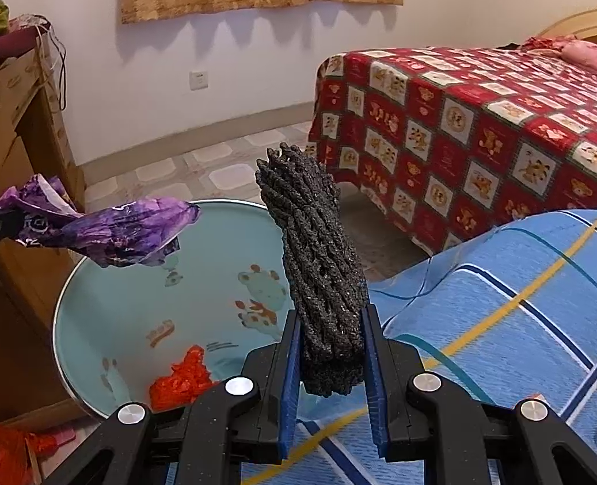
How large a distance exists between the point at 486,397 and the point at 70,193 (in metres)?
1.452

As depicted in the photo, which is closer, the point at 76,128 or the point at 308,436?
the point at 308,436

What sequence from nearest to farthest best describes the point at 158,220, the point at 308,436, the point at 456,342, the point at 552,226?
1. the point at 308,436
2. the point at 456,342
3. the point at 158,220
4. the point at 552,226

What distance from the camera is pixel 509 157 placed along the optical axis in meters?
0.582

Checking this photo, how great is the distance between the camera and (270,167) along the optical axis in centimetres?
18.1

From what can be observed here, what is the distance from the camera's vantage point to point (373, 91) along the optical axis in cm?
86.0

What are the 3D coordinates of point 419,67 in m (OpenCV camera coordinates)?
(0.290, -0.428, 0.753)

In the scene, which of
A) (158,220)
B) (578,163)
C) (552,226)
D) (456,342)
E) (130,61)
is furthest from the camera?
(130,61)

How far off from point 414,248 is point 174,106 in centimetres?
128.2

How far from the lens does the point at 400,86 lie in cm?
76.6

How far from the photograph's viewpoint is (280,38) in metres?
1.618

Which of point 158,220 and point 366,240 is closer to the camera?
point 158,220

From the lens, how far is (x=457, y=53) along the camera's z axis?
0.993 meters

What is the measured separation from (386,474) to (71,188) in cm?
142.8

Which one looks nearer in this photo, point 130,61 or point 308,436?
point 308,436

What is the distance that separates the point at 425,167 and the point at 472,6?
2289 millimetres

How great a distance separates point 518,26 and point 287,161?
9.365 feet

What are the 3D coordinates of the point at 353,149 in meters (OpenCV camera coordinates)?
(0.166, -0.282, 1.047)

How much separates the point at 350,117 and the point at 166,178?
0.939 m

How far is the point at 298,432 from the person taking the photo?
16.7cm

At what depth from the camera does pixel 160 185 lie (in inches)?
58.82

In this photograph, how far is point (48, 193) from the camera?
195 millimetres

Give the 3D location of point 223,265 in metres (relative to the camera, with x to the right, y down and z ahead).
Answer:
(-0.079, 0.024, 0.367)
